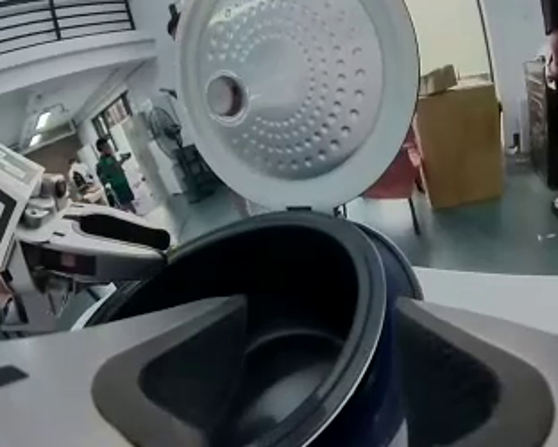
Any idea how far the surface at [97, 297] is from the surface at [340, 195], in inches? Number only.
88.1

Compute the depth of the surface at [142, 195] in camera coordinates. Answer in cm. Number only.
497.8

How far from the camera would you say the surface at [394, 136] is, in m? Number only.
0.182

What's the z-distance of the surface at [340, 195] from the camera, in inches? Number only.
9.3

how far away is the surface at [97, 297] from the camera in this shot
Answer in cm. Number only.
187.5

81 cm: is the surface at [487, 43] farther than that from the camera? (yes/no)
yes

